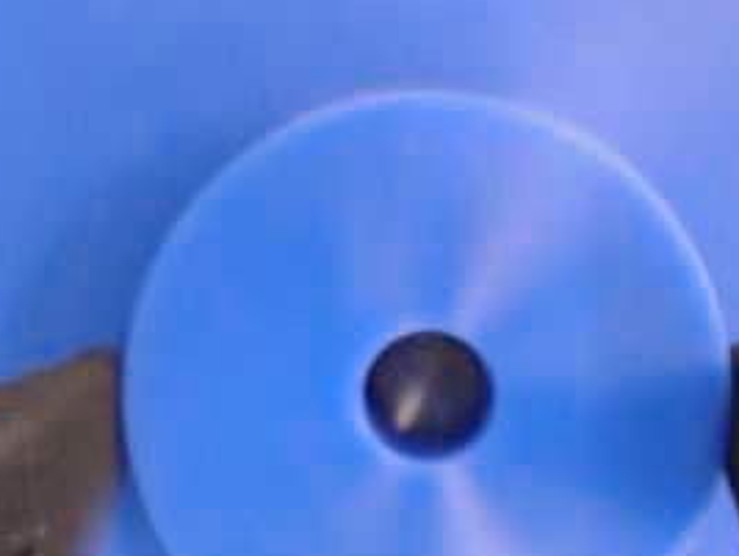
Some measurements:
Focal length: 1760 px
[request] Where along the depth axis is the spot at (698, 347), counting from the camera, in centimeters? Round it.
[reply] 15 cm
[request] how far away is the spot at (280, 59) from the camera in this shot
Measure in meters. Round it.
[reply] 0.16 m
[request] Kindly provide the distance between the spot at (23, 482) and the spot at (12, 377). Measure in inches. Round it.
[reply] 1 in
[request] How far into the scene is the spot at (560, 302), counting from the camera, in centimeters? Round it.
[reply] 15 cm
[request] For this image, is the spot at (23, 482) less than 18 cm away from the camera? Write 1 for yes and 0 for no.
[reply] 1
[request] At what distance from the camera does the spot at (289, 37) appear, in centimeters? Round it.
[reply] 16 cm
